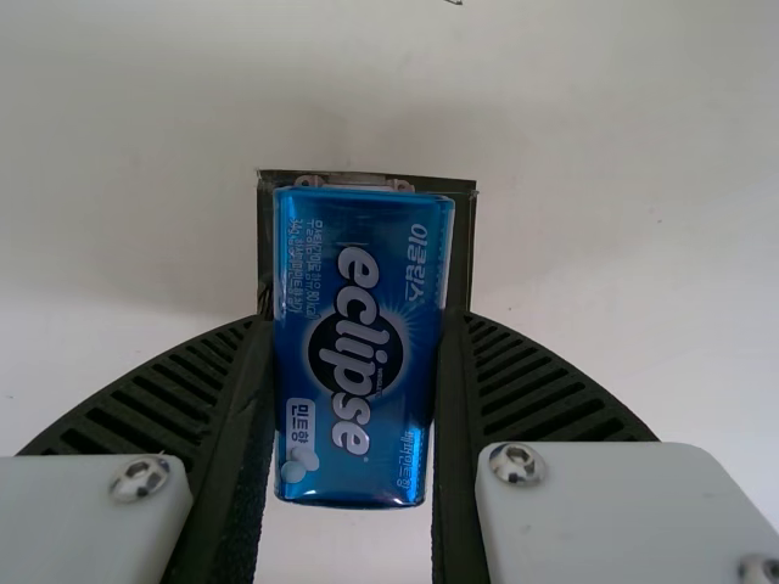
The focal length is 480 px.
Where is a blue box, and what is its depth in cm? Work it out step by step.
Position in the image: (360, 256)
Endpoints: (352, 507), (364, 192)
Apparent size = sqrt((364 - 352)^2 + (507 - 192)^2) = 315 px
Actual size ≈ 7.5 cm
Depth = focal length * actual size / apparent size = 480 * 7.5 / 315 = 11.4 cm
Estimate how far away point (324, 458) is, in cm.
11.4
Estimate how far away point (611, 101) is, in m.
0.157
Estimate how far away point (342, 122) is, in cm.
14.6
